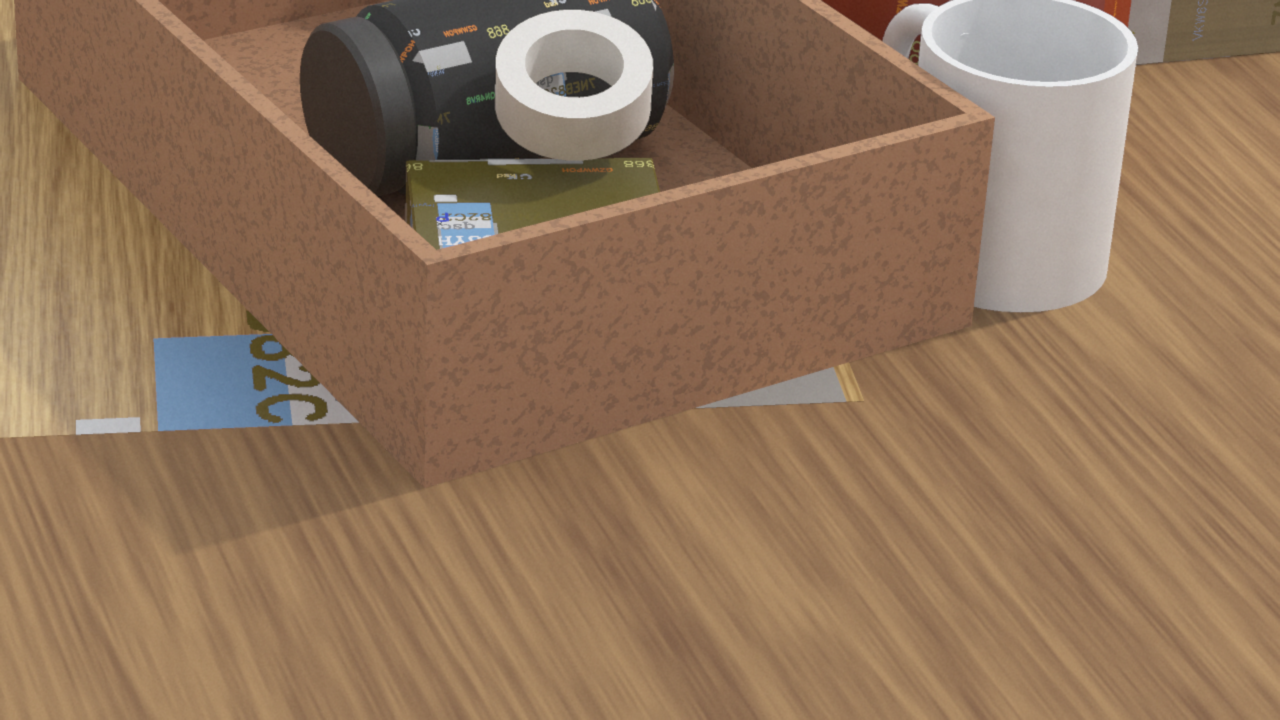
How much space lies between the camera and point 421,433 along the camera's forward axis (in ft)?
3.12

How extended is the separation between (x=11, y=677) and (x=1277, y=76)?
1.860 feet

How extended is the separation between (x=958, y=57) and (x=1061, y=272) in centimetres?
8.1

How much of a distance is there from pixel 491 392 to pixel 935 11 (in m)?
0.21

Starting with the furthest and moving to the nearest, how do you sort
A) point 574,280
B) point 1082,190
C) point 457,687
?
point 1082,190 > point 574,280 > point 457,687

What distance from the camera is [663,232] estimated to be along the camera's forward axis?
0.96m

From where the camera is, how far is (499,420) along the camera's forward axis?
3.159ft

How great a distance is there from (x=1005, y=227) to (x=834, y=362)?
0.07 meters

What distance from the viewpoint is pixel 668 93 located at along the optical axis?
1117mm

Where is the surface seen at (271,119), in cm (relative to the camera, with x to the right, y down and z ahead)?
(-11.1, -7.3, 99.2)

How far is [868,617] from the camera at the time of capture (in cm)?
91.4

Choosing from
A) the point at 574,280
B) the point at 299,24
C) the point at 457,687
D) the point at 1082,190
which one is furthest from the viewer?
the point at 299,24

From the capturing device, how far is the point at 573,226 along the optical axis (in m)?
0.94

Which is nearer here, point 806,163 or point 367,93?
point 806,163

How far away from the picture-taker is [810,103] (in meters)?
1.09

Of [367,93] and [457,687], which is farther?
[367,93]

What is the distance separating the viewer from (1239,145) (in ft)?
3.85

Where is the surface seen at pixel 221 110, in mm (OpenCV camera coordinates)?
(-130, -78, 1021)

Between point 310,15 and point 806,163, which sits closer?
point 806,163

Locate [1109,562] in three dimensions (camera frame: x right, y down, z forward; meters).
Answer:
(0.135, 0.058, 0.943)

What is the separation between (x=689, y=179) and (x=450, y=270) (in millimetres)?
214

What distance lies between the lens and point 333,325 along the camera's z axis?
0.99 m

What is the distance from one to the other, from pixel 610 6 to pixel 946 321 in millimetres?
161
